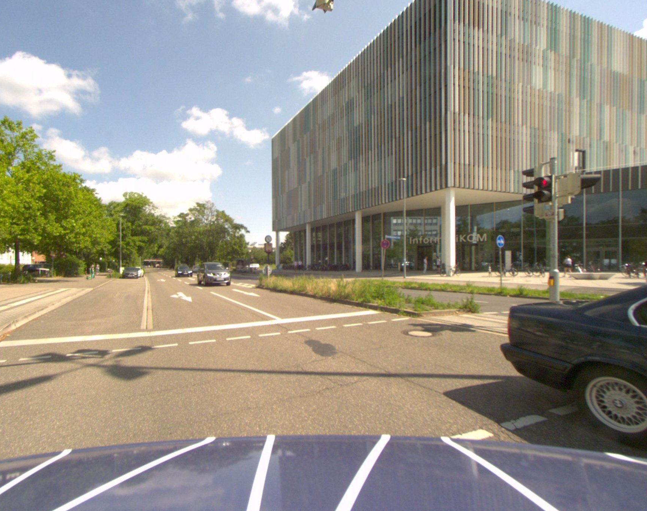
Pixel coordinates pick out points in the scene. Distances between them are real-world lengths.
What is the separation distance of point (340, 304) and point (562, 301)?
889cm

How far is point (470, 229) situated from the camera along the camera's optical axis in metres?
43.2

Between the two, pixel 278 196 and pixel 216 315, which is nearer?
pixel 216 315

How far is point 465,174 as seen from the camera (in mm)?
33751

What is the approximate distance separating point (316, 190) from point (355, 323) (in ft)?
155

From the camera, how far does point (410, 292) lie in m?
20.1

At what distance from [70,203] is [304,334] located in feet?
88.0

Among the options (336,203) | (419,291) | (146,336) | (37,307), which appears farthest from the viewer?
(336,203)

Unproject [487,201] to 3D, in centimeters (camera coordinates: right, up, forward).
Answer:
(1776, 593, 4144)

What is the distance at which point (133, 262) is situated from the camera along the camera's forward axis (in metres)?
48.3

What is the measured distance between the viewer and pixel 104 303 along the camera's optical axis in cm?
1317

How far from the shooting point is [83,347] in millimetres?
6378

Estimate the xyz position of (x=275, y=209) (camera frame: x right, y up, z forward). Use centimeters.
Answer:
(-1066, 960, 7092)

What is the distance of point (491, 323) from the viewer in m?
4.05

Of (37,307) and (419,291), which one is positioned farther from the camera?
(419,291)

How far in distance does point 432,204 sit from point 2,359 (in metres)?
41.6

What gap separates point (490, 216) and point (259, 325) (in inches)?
1569

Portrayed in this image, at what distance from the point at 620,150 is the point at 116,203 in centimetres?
7393

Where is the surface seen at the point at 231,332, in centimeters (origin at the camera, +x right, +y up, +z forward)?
(-228, -189, 801)

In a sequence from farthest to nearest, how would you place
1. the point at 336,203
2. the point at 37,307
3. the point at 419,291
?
the point at 336,203
the point at 419,291
the point at 37,307

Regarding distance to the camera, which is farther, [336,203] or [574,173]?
[336,203]

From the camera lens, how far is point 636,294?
3133mm

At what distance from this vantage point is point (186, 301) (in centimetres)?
1422
